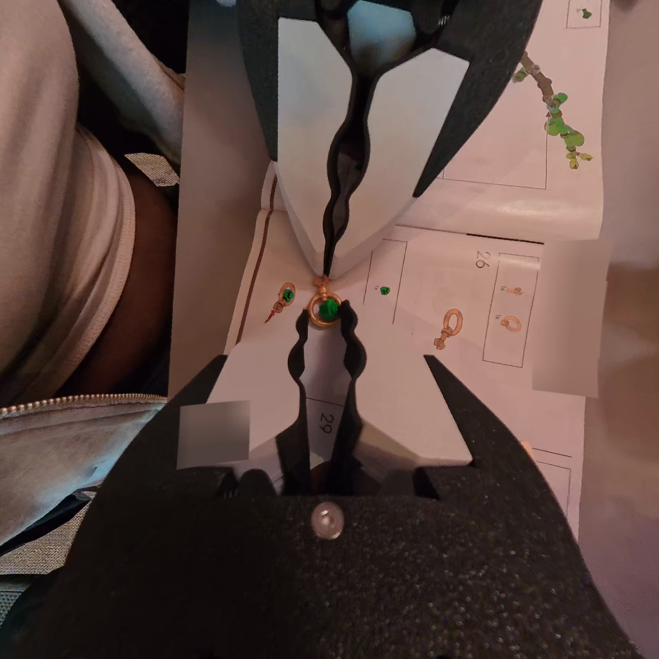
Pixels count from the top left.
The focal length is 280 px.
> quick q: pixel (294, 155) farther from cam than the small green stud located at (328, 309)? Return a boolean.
False
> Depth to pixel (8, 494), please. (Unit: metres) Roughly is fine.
Around 0.13 m.
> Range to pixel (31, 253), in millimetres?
It's about 135 mm away.
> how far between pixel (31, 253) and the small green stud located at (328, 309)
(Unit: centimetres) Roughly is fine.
~15 cm
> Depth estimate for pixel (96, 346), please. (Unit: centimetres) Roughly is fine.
I'd estimate 18 cm.
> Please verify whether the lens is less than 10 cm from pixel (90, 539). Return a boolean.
True
